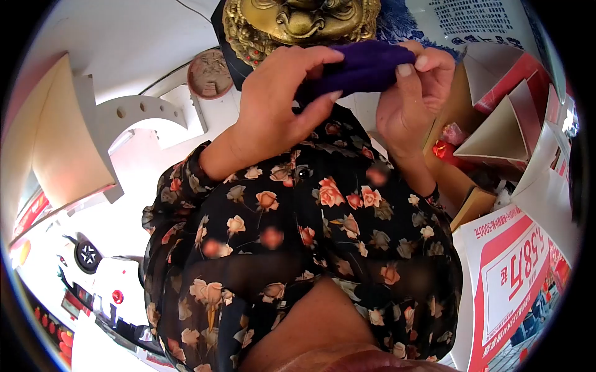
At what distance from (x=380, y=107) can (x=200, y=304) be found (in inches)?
11.20

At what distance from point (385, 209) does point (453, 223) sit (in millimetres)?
533

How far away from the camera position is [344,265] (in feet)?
0.54

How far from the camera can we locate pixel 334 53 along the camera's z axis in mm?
122

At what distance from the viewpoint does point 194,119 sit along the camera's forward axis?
4.022ft

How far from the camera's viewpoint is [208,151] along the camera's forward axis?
221 mm

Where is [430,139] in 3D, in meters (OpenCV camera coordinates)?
(0.612, -0.181, 0.667)

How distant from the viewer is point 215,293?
0.15m

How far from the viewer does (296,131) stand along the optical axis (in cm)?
17.2

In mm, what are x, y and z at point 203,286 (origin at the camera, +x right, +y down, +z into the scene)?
(-86, 104, 151)

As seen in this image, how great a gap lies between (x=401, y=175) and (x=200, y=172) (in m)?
0.26

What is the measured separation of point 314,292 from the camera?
14.2cm

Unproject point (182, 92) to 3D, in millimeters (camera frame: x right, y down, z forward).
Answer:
(-776, -625, 1100)

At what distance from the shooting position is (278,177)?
21.0cm

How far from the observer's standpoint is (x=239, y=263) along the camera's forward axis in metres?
0.16
